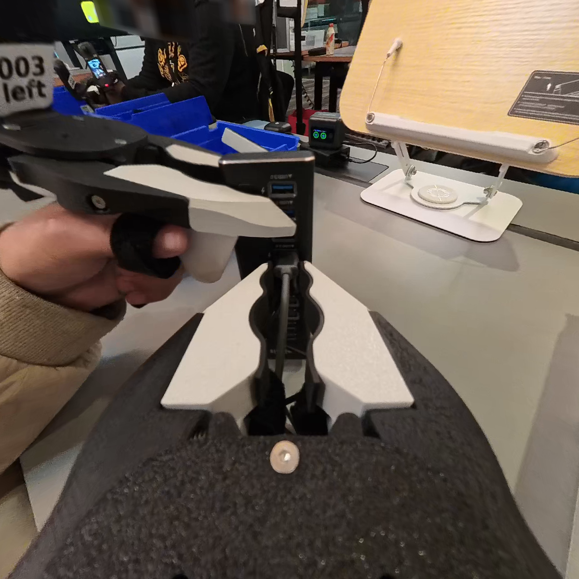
[request] Estimate how far from the lens the point at column 227, row 286 is. [inches] Number only.
[reply] 12.6
[request] If I drew a straight line from the point at column 41, row 401 to the point at column 227, row 286, how long would it be in inches? Number only.
[reply] 7.7
[request] Quick one: depth of the point at column 488, row 26 in inches? Number only.
[reply] 10.3
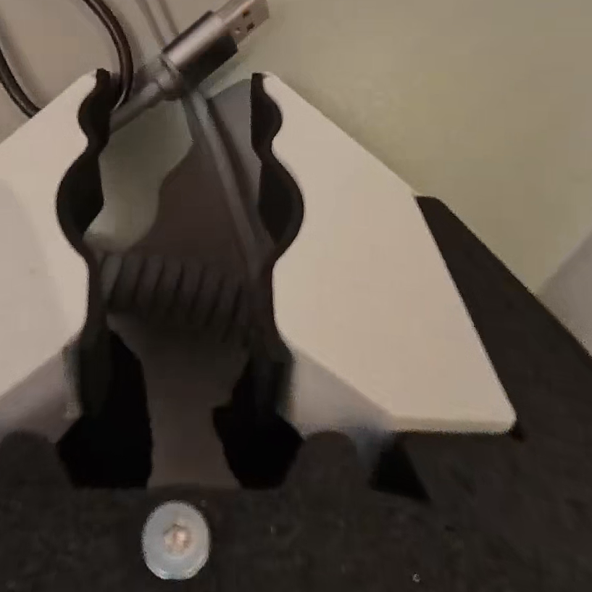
[request] Estimate how far from the lens the point at column 449, row 169 is. [inches] Number only.
[reply] 6.4
[request] If I drew a straight line from the point at column 350, row 32 to the point at column 408, row 175, how long would it be in inches? Number only.
[reply] 1.6
[request] Quick one: depth of the point at column 408, row 175 in inches? Number only.
[reply] 6.4
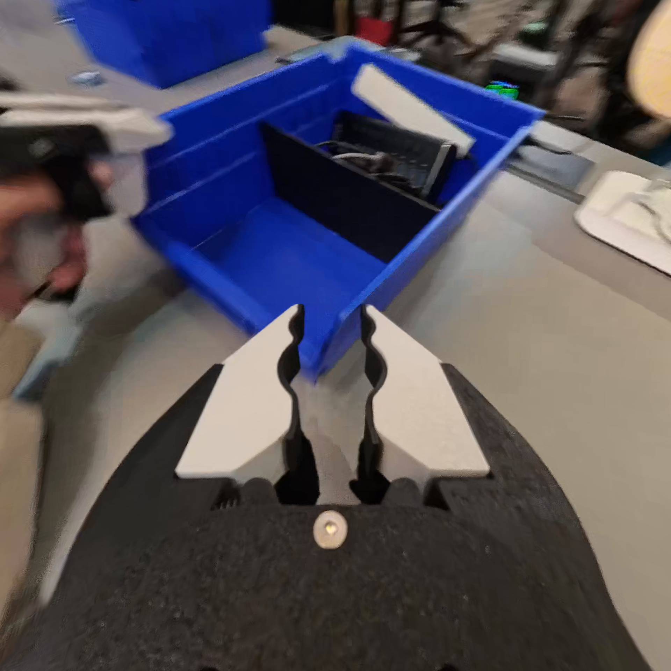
[request] Estimate how far from the lens the point at column 606, row 226 is. [inches] Number only.
[reply] 12.8
[request] If I drew a straight line from the point at column 307, row 40 to the point at column 611, row 376, how long would it be in inches? Number only.
[reply] 32.3
[request] Quick one: depth of the point at column 497, row 377 in inches? Number only.
[reply] 9.1
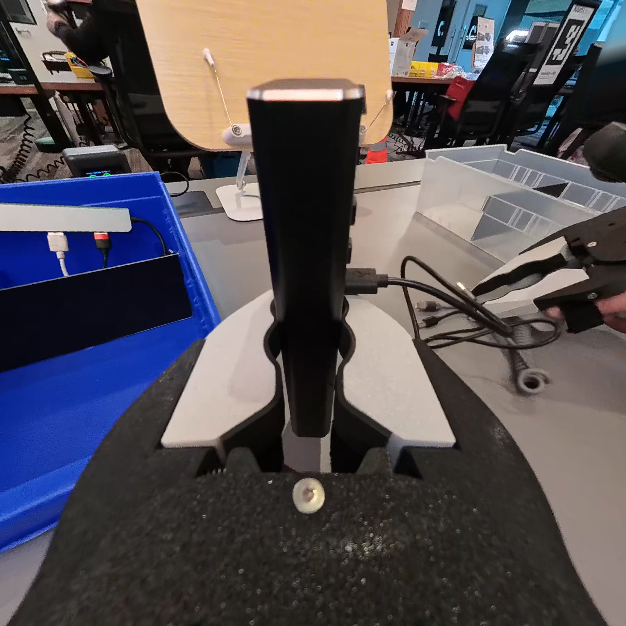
[request] Estimate how far from the lens the point at column 313, row 54 is. [inches] Number only.
[reply] 14.6
[request] If I drew a straight line from the point at column 599, row 196 to the point at column 48, row 513, how long would it be in inches? Number only.
[reply] 28.2
[request] Quick one: depth of the point at column 48, row 513 in inches? Number only.
[reply] 5.2
